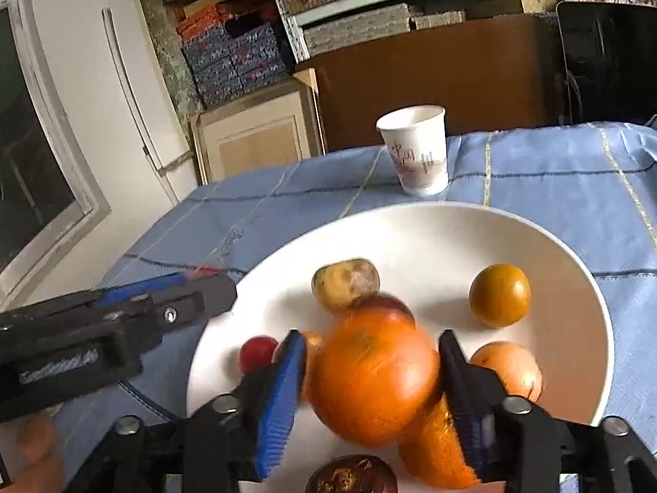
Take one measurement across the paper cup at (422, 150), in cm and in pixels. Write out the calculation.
True span ≈ 6.0 cm
Edge pixels: (389, 152), (446, 149)
Span in pixels = √((446 − 389)² + (152 − 149)²) = 57 px
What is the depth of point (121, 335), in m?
0.078
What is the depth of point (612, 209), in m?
0.270
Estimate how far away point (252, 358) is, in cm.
20.3
